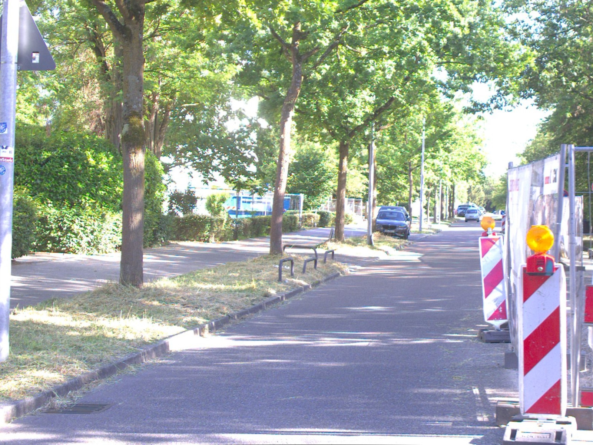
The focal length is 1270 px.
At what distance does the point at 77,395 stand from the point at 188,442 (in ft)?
8.11

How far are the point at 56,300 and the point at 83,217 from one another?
1286cm

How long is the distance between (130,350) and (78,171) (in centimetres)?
2032

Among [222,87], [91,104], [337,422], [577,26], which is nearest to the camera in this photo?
[337,422]

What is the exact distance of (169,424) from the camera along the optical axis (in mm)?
9562

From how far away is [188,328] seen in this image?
15.4 m

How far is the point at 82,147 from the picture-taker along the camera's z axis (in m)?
33.6

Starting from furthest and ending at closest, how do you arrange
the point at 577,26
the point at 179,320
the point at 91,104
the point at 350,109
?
the point at 577,26, the point at 350,109, the point at 91,104, the point at 179,320

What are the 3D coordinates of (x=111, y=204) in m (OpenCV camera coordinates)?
(-4.81, -0.46, 33.03)

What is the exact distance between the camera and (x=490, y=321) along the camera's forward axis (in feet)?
59.0

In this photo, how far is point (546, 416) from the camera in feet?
28.2

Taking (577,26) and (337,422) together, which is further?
(577,26)

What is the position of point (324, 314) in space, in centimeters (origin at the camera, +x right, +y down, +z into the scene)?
(42, 139, 1933)

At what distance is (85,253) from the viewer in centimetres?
3201

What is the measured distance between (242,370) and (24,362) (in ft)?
7.32

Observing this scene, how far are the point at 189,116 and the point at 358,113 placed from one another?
5678 mm

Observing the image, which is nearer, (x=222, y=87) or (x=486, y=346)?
(x=486, y=346)

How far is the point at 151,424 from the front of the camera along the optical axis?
9530mm

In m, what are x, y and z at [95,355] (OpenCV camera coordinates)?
(-1.99, 1.30, 12.55)

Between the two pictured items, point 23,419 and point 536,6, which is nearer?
point 23,419

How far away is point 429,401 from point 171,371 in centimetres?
325

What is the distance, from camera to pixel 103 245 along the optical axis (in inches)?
1289

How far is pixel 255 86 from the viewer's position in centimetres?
4033
